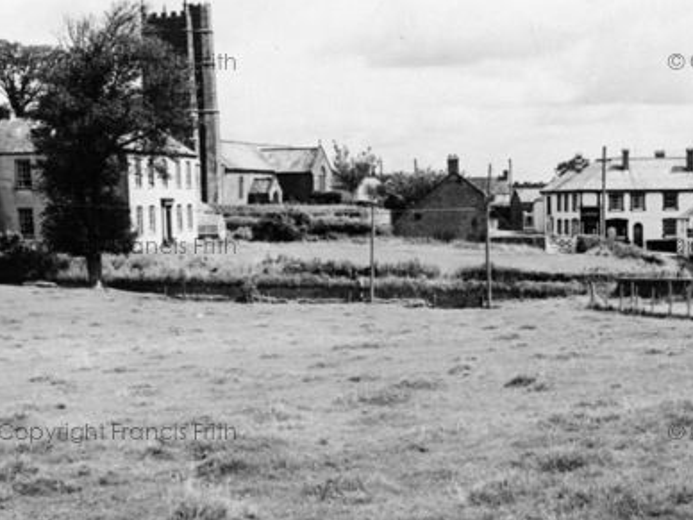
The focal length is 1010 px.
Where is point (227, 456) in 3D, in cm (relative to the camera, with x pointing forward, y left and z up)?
(1583, 181, -302)

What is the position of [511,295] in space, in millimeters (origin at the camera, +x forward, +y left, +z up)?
(48206, -7981, -1736)

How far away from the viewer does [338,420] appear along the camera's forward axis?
19.5m

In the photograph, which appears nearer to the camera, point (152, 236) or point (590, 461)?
point (590, 461)

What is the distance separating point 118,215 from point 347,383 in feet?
109

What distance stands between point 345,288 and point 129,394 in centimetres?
2703

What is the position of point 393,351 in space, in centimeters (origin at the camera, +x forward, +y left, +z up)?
(3017, -143, -272)

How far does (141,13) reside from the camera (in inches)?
2204

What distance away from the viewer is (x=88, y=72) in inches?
2110

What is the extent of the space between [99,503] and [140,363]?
14.7 metres

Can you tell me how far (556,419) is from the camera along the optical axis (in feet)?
59.2

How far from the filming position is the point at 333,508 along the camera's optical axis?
13.4 m

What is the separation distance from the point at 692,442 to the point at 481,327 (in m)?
21.5

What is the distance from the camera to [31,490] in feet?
48.7

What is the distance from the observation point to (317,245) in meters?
71.6

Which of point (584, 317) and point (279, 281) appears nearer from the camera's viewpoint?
point (584, 317)

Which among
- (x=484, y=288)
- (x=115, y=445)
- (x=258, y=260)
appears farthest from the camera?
(x=258, y=260)

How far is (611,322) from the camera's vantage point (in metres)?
36.8

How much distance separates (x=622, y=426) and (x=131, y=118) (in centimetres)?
4069

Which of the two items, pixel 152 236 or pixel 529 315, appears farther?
pixel 152 236

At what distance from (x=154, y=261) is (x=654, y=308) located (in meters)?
28.0

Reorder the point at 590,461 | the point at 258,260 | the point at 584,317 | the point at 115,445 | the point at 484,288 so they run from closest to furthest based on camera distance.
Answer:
the point at 590,461, the point at 115,445, the point at 584,317, the point at 484,288, the point at 258,260

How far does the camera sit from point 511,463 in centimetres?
1505
